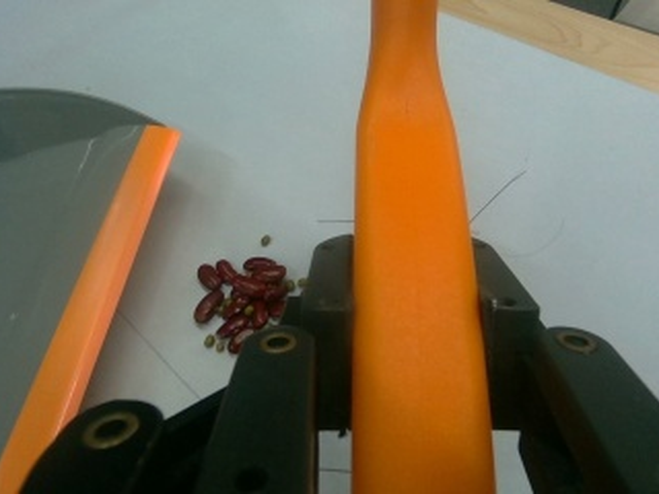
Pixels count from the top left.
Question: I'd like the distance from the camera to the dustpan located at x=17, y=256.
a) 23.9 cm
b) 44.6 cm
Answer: a

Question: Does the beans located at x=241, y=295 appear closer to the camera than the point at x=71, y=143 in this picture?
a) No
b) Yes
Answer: b

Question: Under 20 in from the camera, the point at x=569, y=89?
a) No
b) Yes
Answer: b

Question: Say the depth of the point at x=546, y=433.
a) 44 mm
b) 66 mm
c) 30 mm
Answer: b

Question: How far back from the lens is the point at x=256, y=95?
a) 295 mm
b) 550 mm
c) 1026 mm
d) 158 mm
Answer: a

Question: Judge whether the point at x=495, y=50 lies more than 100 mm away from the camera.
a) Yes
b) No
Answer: a

